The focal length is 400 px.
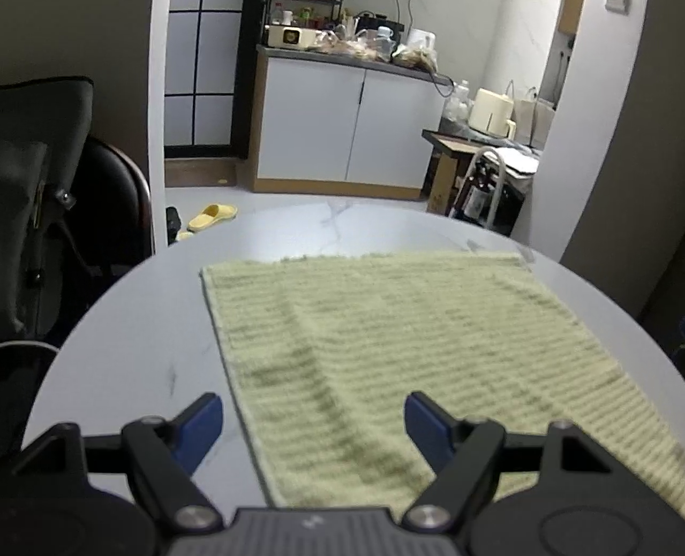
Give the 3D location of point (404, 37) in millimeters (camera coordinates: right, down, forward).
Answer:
(388, -1426, 2006)

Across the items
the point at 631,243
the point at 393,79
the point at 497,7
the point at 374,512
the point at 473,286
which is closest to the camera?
the point at 374,512

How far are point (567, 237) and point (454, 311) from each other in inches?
40.03

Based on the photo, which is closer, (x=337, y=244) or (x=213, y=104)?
(x=337, y=244)

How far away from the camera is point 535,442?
87mm

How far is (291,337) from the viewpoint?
0.860ft

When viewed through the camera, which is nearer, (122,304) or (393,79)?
(122,304)

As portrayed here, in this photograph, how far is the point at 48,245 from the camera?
428mm

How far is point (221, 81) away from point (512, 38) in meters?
1.91

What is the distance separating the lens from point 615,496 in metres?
0.05

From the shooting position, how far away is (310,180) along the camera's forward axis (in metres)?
2.12

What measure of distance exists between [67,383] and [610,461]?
10.18 inches

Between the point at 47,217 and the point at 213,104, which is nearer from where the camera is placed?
the point at 47,217

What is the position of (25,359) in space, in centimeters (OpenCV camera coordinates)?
(-41.3, 10.0, 38.6)

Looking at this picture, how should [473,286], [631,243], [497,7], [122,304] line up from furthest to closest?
[497,7] > [631,243] > [473,286] > [122,304]

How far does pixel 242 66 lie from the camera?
81.63 inches

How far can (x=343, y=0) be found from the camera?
1.90 meters

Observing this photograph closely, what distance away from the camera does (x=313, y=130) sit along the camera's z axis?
1.95 metres

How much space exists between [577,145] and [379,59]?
1218mm

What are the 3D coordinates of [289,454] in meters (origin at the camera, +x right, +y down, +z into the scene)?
(-0.027, 0.091, 0.189)

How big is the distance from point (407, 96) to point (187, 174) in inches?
52.27

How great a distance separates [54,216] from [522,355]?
1.880ft

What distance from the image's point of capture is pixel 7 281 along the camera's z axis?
37.1cm
